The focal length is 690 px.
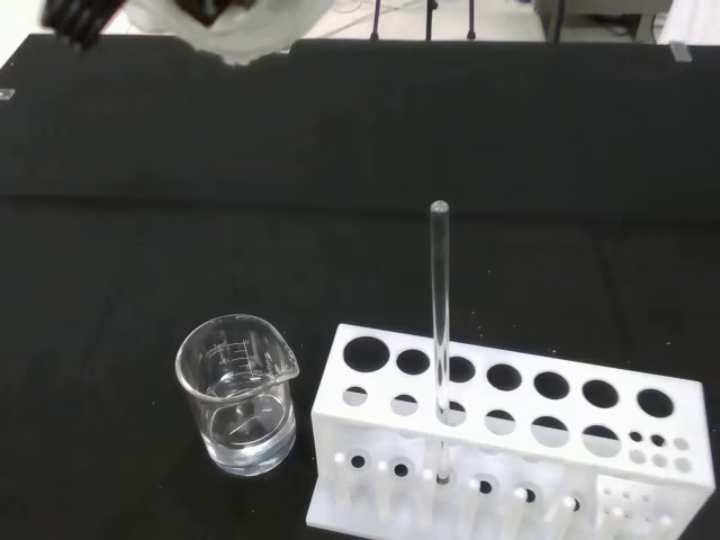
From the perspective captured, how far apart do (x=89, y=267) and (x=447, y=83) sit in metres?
0.452

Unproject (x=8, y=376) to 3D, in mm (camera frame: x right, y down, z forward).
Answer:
(-275, 82, 537)

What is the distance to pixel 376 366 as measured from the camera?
0.445 meters

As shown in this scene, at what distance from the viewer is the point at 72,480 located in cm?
47.6

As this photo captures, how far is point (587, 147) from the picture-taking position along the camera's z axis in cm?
72.5

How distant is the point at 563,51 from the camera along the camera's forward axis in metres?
0.862

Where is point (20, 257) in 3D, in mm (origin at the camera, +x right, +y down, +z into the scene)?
(-309, -13, 627)

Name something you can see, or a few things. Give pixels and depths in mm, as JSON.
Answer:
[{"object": "rack", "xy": [506, 439], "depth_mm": 393}, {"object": "rod", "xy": [438, 315], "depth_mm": 336}]

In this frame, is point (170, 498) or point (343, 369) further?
point (170, 498)

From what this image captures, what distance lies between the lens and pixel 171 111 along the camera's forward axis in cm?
78.3

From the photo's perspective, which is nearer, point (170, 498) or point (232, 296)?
point (170, 498)

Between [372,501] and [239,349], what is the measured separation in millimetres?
135

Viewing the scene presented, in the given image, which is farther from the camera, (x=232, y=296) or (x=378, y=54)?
(x=378, y=54)

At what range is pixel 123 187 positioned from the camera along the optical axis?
0.693 metres

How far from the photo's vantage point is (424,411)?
407 mm

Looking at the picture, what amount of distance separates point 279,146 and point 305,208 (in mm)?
106

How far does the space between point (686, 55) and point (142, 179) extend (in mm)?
661

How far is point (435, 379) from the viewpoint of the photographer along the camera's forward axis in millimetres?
382
